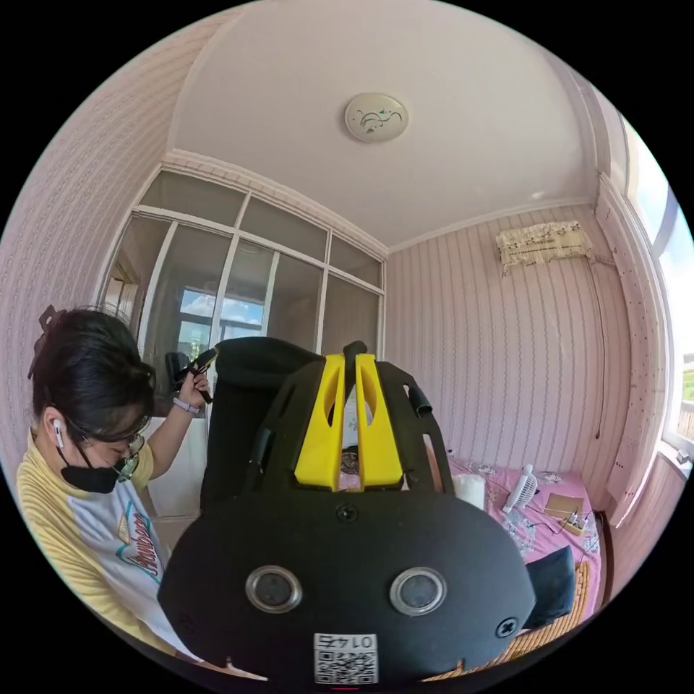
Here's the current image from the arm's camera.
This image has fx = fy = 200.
Estimate the distance from the camera to the point at [510, 478]. (Unit: cm) Round it. Format: JSON
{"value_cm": 119}
Estimate the distance from the camera to the point at [458, 317]. (Unit: cm) Round it. Format: JSON
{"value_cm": 193}
Estimate the distance from the camera to the point at [517, 407]. (Unit: cm) Round it. Format: JSON
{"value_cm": 143}
Estimate the distance from the camera to the point at [293, 336]. (Unit: cm) Round it. Format: JSON
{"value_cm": 187}
Estimate the distance from the camera to the point at [337, 238]. (Unit: cm) Round it. Format: JSON
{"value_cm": 218}
Estimate the distance from the camera to the point at [451, 380]. (Unit: cm) Round it. Format: JSON
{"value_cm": 195}
Distance from camera to the point at [275, 280]: does it exceed 70 cm? Format: JSON
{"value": true}
